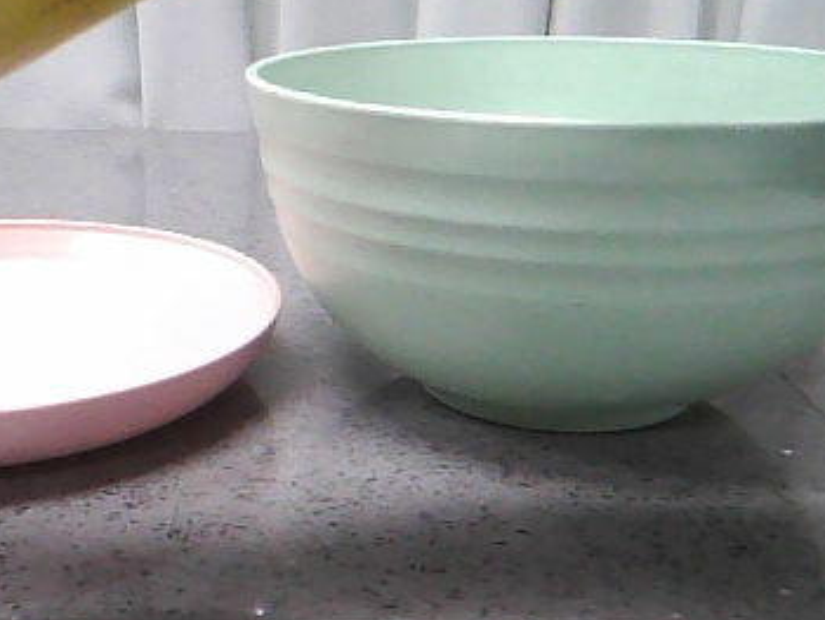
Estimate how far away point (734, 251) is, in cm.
26.8
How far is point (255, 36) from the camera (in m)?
0.839
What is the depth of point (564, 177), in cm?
25.9
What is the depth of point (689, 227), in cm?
26.3
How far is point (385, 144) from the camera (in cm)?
27.5
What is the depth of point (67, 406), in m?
0.290
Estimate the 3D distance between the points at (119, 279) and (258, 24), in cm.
46.1
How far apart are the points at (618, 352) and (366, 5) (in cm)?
60.3
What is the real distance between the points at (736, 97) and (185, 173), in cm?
50.6
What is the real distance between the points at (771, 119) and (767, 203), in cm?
15.6
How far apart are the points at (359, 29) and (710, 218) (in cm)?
60.6
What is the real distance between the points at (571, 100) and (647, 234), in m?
0.190
